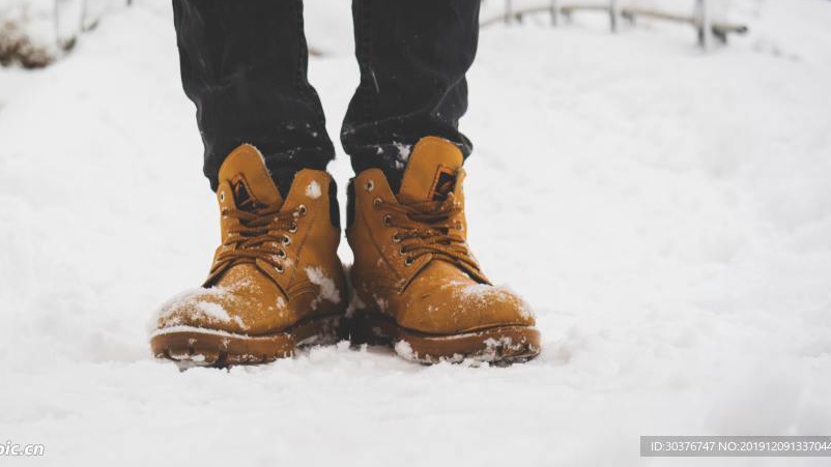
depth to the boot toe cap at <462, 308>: 27in
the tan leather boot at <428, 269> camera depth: 29in
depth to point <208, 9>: 29in
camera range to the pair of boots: 30in
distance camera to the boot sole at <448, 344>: 27in
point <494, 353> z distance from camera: 26in
